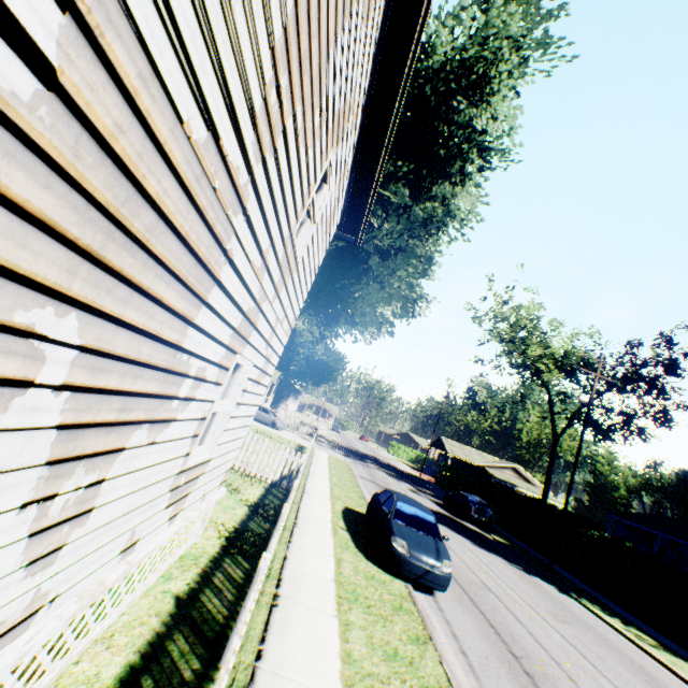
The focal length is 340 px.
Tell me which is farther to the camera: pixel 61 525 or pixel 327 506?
pixel 327 506

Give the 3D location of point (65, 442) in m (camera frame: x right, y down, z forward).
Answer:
(-1.69, 0.60, 2.08)

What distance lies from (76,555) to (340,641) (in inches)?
178

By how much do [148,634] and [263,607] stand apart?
5.80ft

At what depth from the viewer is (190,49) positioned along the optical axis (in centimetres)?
186

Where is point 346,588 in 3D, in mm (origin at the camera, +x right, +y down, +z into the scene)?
(56, 5085, 7152)

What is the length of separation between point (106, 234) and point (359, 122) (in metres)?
6.12

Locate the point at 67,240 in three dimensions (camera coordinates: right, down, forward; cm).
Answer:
(-128, -48, 159)

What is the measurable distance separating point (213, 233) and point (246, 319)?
1787mm

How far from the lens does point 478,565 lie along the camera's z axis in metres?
13.4

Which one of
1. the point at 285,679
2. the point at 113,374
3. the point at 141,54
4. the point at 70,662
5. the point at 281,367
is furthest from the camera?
the point at 281,367

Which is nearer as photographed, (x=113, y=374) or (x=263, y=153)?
(x=113, y=374)

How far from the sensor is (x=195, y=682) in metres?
3.86

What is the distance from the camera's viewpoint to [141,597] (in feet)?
15.7

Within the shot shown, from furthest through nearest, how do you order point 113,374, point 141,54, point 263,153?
point 263,153
point 113,374
point 141,54

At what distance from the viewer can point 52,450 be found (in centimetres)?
201

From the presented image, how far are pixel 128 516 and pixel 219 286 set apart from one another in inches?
94.5

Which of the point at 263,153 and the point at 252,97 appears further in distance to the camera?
the point at 263,153

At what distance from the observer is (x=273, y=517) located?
381 inches

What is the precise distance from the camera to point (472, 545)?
54.3 feet

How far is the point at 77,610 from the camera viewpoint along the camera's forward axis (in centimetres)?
282

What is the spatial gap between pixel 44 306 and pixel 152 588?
17.4 feet

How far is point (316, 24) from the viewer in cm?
320
